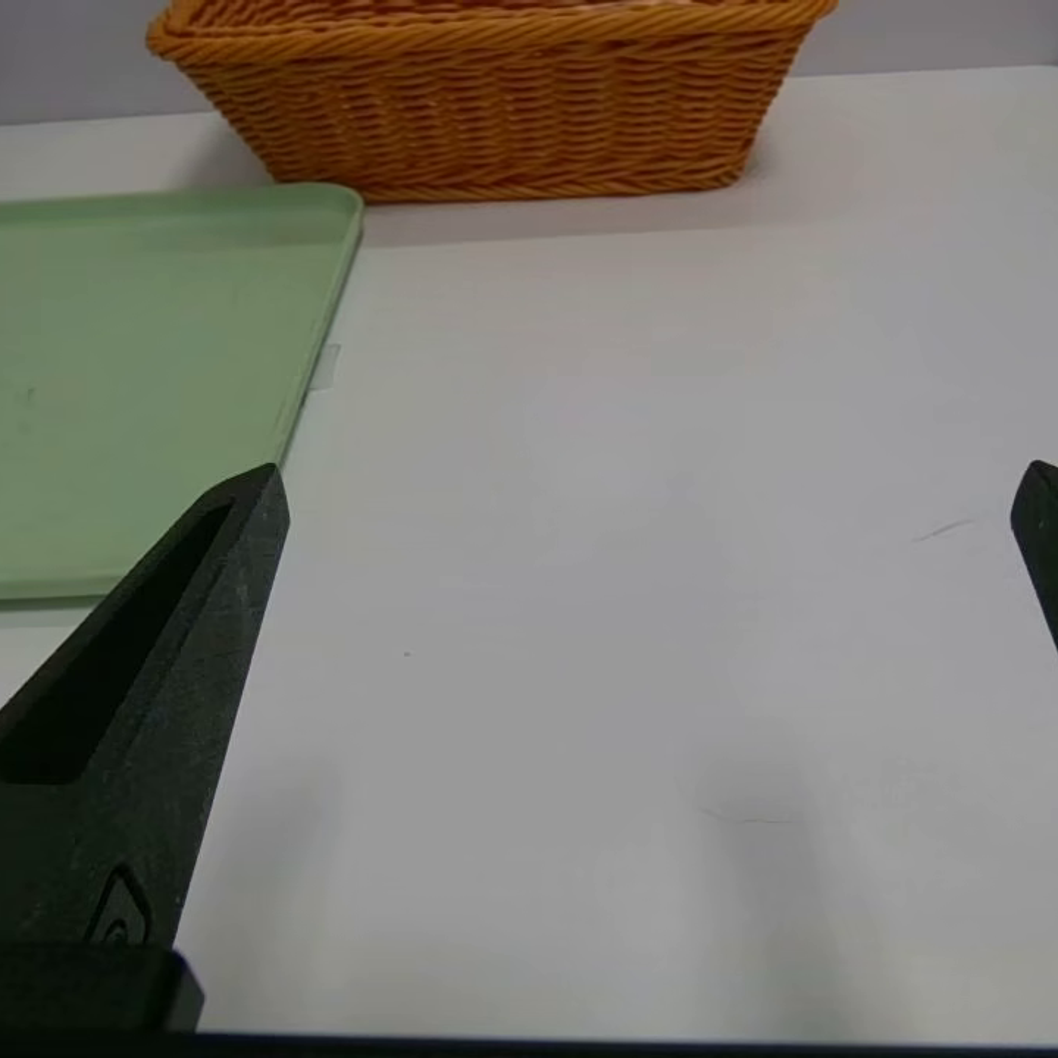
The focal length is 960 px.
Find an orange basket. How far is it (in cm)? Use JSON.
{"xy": [422, 100], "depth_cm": 41.0}
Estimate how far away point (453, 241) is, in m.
0.426
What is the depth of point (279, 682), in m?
0.241
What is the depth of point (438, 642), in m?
0.249
